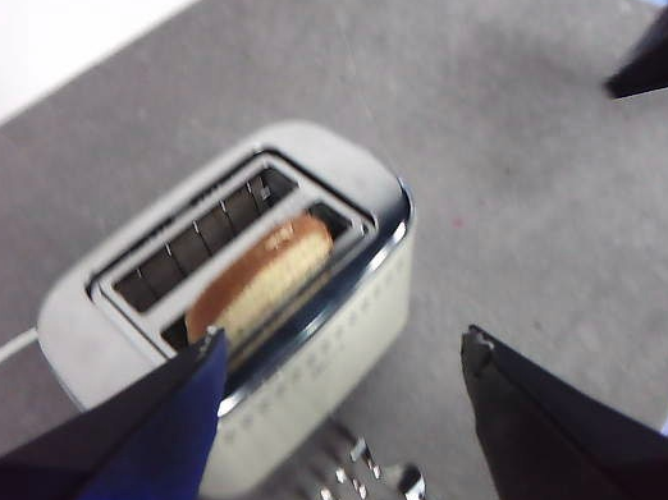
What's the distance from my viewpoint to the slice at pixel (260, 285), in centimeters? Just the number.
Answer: 34.4
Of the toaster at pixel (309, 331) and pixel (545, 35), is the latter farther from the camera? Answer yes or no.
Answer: yes
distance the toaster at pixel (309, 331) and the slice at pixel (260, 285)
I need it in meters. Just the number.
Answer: 0.042
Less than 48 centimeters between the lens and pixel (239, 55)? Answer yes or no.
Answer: no
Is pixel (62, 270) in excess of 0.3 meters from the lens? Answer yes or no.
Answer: yes
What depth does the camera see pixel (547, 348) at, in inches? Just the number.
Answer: 20.7
